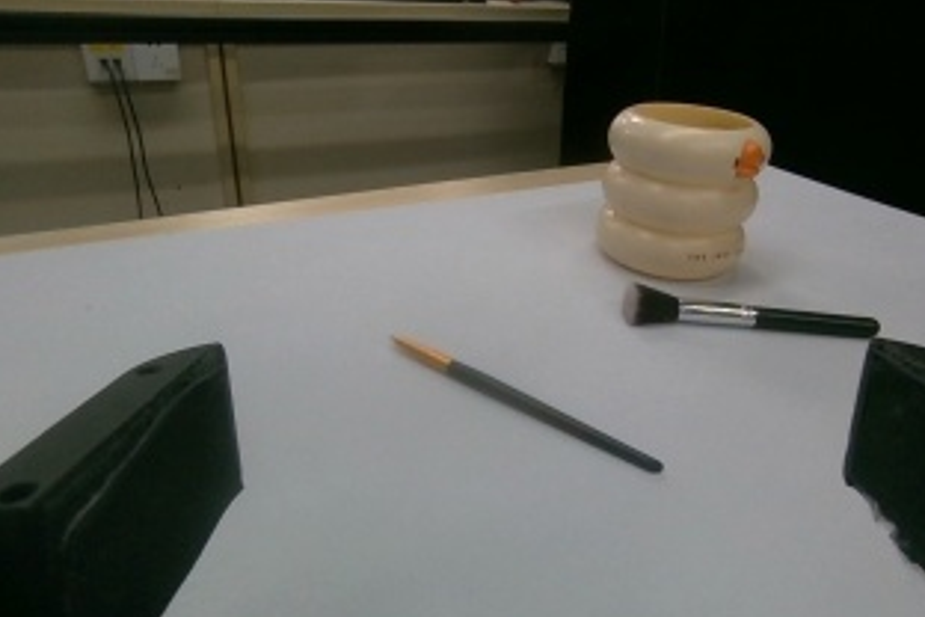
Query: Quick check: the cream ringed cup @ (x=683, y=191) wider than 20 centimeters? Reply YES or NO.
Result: NO.
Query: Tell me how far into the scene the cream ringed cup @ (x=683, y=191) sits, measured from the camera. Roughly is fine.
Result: 40 centimeters.
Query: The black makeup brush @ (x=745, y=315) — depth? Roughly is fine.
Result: 37 centimeters.
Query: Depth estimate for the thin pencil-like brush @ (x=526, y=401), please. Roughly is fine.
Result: 30 centimeters.
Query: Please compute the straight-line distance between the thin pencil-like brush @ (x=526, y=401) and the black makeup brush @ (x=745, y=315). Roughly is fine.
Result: 16 centimeters.
